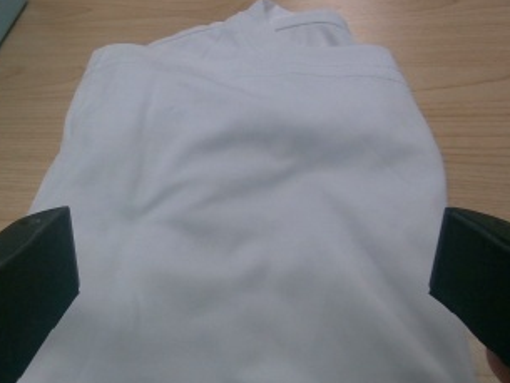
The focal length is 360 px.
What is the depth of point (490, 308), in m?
0.071
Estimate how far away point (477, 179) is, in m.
0.149
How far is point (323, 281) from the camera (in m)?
0.132
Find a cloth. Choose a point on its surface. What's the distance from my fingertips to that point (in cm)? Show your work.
Where the fingertips would meet: pixel (250, 215), depth ≈ 11.2 cm
Cloth: pixel (244, 211), depth ≈ 14.3 cm
Forward = object depth − fingertip depth = 14.3 − 11.2 = 3.1 cm
Right of the fingertips ≈ 0.0 cm
Down from the fingertips ≈ 0.0 cm
Straight-line distance = √(forward² + right² + down²) = √(3.1² + 0.0² + 0.0²) = 3.1 cm
